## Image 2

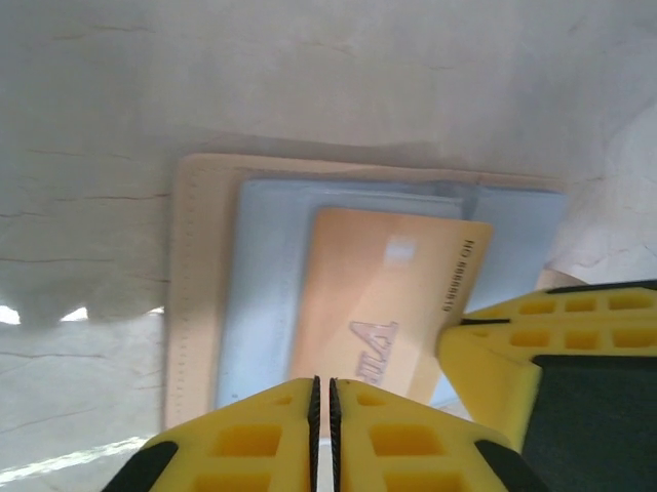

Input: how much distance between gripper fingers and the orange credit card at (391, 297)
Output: 4.3 cm.
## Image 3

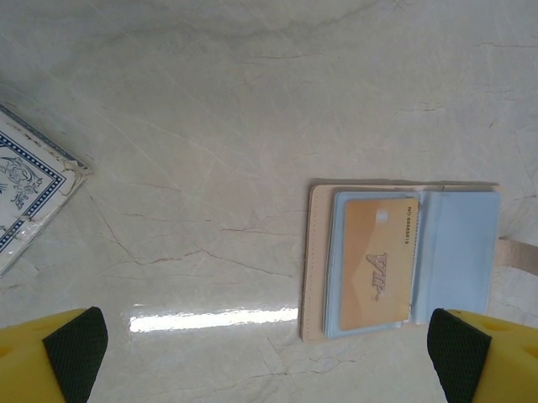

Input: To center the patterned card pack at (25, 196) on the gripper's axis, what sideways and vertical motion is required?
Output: 10.4 cm left and 1.2 cm up.
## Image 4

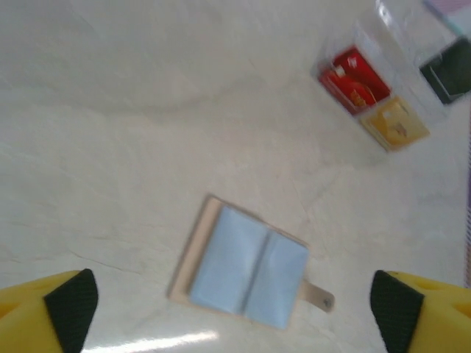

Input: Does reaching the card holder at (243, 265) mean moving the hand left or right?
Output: Right.
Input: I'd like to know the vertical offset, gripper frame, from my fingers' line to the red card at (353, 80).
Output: 2.3 cm up.
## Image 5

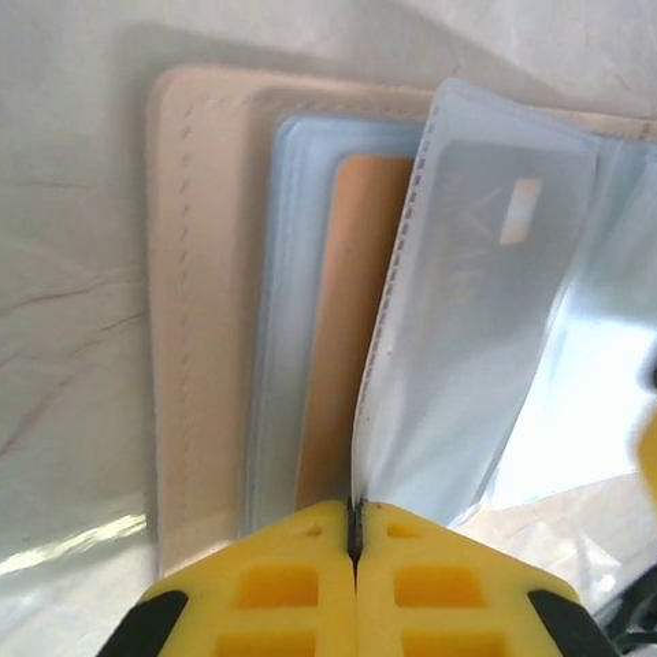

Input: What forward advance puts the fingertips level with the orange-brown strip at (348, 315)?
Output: 0.5 cm.
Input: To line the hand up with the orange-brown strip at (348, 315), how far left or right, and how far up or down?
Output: 0.1 cm left and 3.9 cm up.
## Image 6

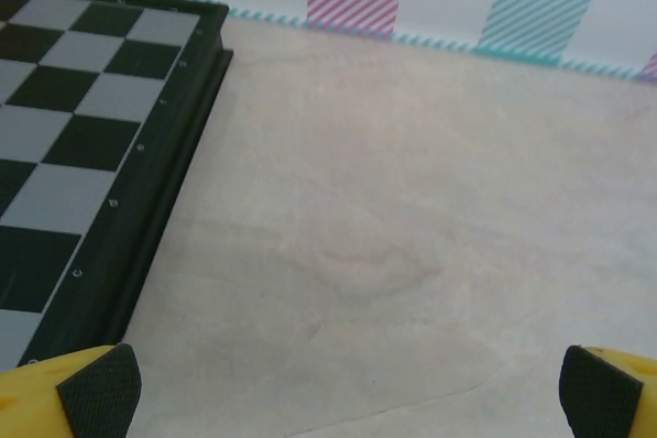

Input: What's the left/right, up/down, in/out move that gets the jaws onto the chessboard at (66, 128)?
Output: 15.7 cm left, 0.6 cm up and 16.8 cm forward.
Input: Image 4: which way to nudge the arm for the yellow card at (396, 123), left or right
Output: Right.
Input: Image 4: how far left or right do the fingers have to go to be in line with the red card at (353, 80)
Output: 15.6 cm right.
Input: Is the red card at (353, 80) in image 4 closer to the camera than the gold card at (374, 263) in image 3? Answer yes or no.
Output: No.
